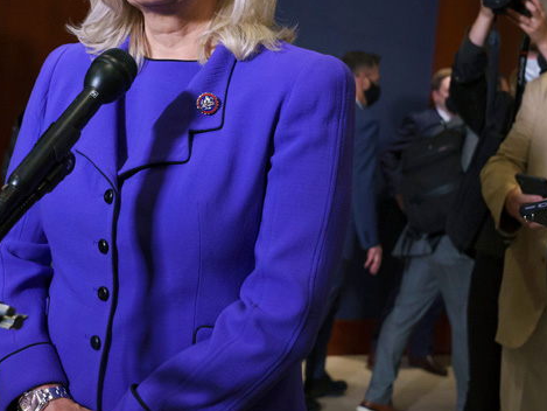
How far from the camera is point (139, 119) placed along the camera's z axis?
3.73 feet

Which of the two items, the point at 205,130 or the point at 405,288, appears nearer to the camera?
the point at 205,130

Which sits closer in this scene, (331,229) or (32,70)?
(331,229)

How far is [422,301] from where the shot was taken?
14.3ft

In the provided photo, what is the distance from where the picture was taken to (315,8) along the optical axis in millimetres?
5585

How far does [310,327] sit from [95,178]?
349mm

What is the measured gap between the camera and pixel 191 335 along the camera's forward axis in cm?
109

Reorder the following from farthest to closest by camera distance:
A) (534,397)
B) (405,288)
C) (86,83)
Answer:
(405,288)
(534,397)
(86,83)

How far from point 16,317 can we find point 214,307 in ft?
1.22

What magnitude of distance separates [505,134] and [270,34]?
1.69 meters

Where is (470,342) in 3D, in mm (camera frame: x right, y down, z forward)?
(675, 471, 2995)

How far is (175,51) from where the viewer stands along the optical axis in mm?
1202

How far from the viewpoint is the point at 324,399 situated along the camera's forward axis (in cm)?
456

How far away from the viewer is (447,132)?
4310 mm

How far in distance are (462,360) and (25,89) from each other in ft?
8.71

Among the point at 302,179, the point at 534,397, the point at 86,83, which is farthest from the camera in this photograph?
the point at 534,397

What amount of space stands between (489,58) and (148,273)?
2.01 metres

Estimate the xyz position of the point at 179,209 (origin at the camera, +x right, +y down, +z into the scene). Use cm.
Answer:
(-12, 1, 108)

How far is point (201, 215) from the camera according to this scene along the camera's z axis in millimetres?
1071

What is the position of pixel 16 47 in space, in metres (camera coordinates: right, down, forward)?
(-1.40, -0.86, 4.39)

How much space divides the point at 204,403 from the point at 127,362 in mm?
135

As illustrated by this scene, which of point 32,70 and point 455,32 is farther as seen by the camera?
point 455,32

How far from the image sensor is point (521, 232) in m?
2.49
